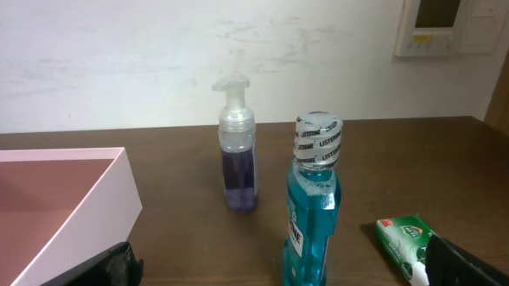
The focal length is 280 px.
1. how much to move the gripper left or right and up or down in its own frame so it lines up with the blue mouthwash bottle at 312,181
0.029 m to the right; 0.024 m down
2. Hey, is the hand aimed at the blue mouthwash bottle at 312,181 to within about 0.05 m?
Yep
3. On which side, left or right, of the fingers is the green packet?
Right
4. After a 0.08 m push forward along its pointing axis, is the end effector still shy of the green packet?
Yep
